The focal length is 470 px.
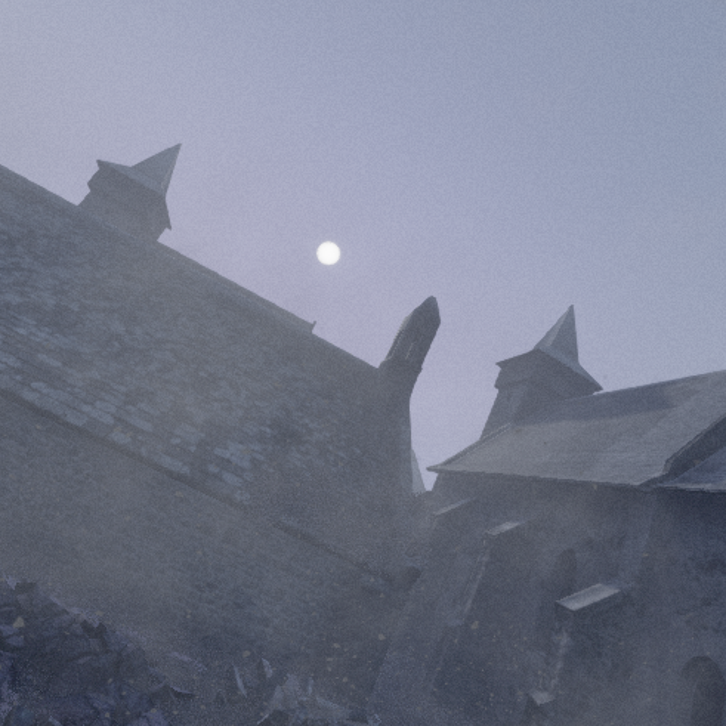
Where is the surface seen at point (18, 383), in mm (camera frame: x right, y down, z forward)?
(-7514, 423, 10712)

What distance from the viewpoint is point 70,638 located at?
268 inches

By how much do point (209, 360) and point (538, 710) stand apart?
11823 mm

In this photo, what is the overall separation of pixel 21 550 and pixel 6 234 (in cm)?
990

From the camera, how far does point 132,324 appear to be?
14099 mm

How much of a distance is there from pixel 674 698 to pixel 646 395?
37.4 feet

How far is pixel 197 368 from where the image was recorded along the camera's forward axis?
14000mm

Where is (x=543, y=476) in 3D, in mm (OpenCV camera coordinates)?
(5703, 3557, 14932)

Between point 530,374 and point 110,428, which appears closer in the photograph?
point 110,428

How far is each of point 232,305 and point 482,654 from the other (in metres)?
14.0

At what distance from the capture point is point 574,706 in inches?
388

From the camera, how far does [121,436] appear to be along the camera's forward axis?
35.9 ft

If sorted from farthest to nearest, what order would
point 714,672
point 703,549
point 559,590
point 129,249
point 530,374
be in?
point 530,374
point 129,249
point 559,590
point 703,549
point 714,672

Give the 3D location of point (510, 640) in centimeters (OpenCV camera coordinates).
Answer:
(414, 770, 1352)

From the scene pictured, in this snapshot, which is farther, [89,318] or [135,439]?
[89,318]

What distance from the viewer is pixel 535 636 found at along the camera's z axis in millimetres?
12912

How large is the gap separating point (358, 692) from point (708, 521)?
8.48m

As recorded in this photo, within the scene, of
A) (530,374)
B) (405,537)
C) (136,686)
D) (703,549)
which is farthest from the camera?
(530,374)

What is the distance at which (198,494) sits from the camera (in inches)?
440

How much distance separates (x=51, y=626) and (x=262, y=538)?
485 centimetres

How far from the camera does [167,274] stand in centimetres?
1749

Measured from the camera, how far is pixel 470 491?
1992cm

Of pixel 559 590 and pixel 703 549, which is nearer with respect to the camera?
pixel 703 549
